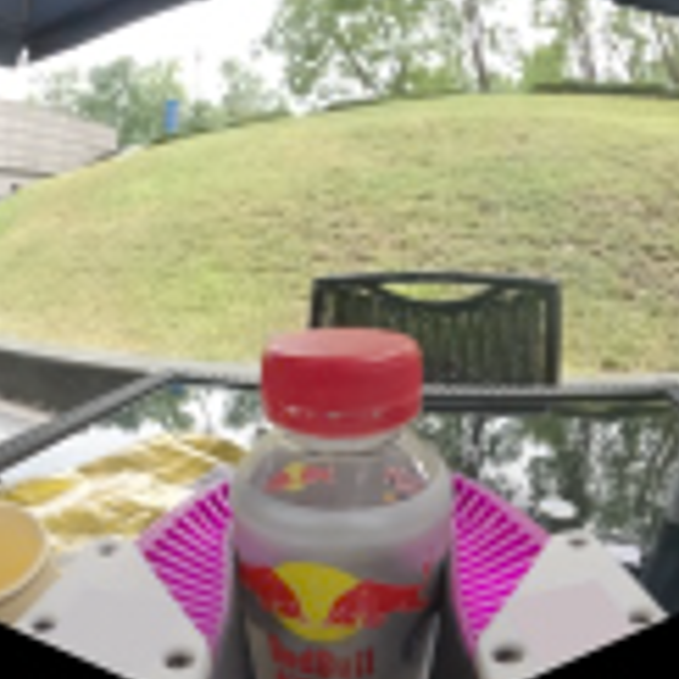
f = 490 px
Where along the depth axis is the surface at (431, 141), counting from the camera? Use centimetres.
402.4
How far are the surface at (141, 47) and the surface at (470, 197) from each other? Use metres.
4.224
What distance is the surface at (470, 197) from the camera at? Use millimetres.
3518
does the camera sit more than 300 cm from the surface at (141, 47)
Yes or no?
yes
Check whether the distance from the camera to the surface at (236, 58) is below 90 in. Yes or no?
no
